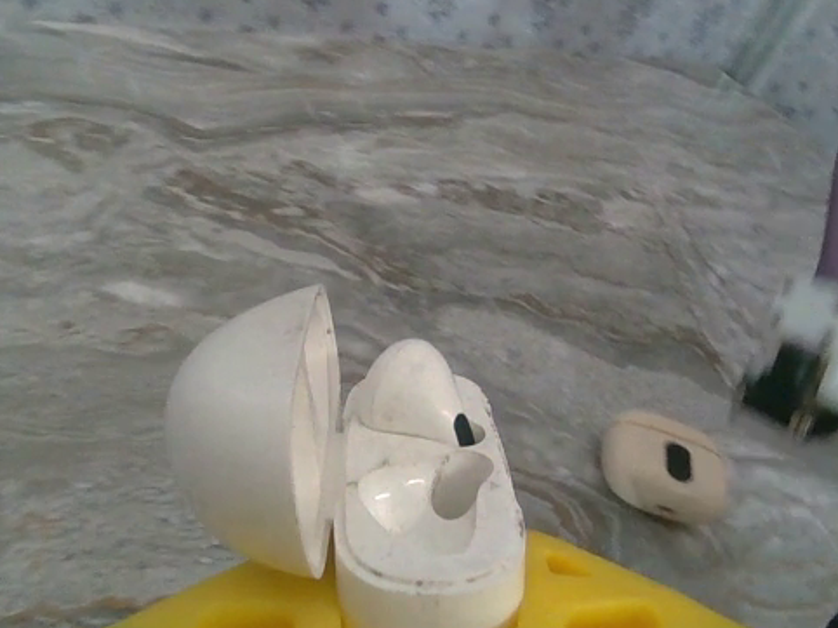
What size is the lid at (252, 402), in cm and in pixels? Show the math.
True size ≈ 2.7 cm
Edges: (252, 308), (252, 559)
Size in the image = 559 − 308 = 251 px
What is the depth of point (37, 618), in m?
0.198
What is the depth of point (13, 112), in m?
0.355
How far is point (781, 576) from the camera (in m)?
0.291
